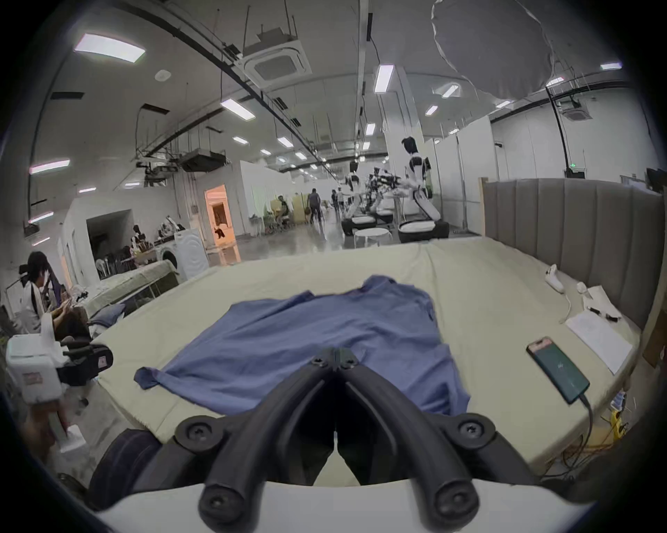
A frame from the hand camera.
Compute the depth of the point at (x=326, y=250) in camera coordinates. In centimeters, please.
342.0 centimeters
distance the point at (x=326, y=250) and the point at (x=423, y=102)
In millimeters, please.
7627 millimeters
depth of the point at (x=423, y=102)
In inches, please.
218.7 inches
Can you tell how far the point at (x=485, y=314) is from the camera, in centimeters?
37.5 centimeters
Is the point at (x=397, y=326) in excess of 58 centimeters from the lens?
no
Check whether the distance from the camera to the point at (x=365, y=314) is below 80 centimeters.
yes
